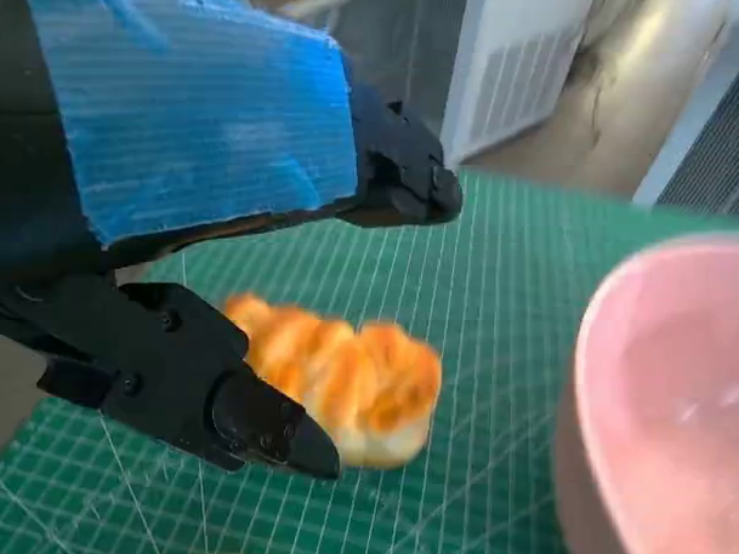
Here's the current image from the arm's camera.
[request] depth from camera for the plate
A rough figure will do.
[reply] I can't tell, because I don't see any plate.
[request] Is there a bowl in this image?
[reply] yep
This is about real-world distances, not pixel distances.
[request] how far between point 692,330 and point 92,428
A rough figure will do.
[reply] 11 in
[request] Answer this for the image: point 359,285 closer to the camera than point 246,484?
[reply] nope
